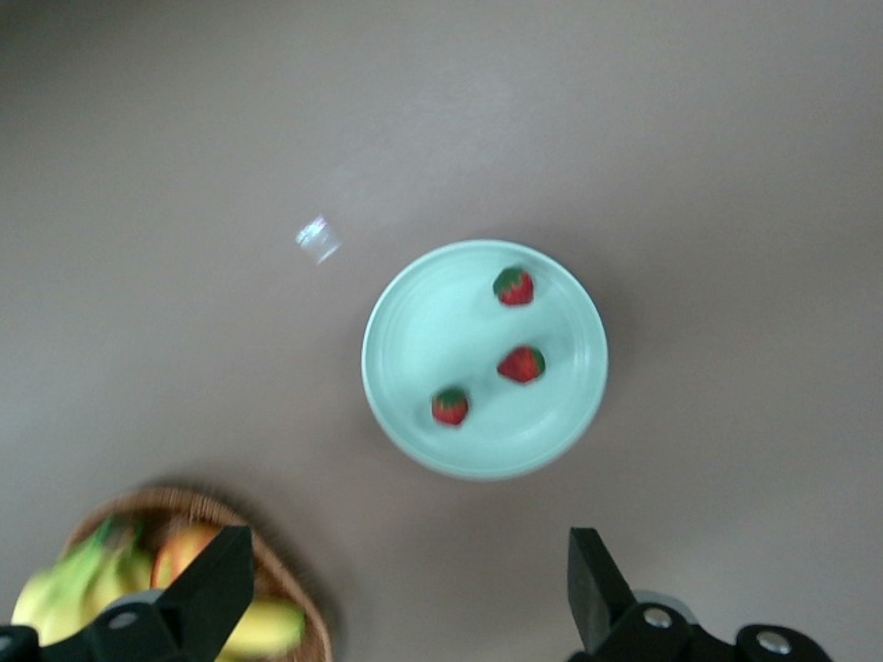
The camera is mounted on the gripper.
Along the approach direction, how far must the gripper still advance to reach the brown wicker basket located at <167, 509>? 11.7in
Along the approach direction, how far must the gripper still advance to reach the strawberry located at <513, 286>? 9.9in
Along the approach direction, how far must the gripper still advance to reach the plate located at <439, 331>? 11.3in
